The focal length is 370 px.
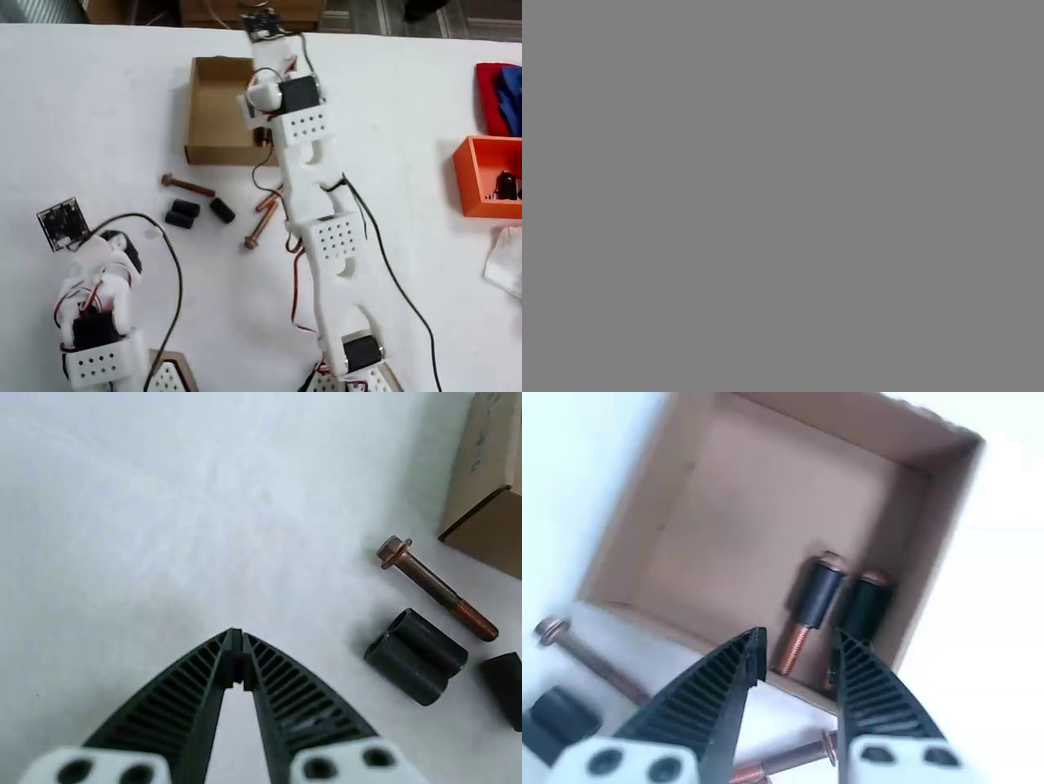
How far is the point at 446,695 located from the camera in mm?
177

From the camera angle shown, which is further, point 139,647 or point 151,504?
point 151,504

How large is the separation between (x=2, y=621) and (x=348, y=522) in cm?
17.6

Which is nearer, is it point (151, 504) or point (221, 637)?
point (221, 637)

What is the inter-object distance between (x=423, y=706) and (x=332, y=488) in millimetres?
126

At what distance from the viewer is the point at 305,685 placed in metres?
0.10

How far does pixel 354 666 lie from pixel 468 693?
0.191 ft

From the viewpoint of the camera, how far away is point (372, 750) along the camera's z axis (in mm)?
76

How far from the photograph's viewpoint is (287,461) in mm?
218

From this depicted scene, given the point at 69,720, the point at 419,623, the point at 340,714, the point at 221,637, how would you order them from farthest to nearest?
the point at 419,623, the point at 69,720, the point at 221,637, the point at 340,714

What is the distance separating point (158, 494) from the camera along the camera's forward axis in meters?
0.20

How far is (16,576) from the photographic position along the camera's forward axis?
16.8cm

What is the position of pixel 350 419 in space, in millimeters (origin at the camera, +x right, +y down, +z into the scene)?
(58, -109, 239)

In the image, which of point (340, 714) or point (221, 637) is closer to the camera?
point (340, 714)

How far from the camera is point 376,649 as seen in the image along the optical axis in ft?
0.54

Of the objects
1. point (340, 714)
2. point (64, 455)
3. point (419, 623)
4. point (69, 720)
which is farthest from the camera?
point (64, 455)

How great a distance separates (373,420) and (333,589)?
128 millimetres

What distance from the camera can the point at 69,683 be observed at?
15.3 cm

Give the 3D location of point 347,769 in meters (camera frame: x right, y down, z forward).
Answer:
(0.017, 0.035, 0.071)

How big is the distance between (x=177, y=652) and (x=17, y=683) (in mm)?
64

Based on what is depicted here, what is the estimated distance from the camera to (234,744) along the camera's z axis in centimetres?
15.3

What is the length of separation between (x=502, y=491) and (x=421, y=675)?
0.09 metres

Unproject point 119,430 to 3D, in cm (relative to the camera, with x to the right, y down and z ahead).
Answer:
(-8.0, -8.8, 20.8)
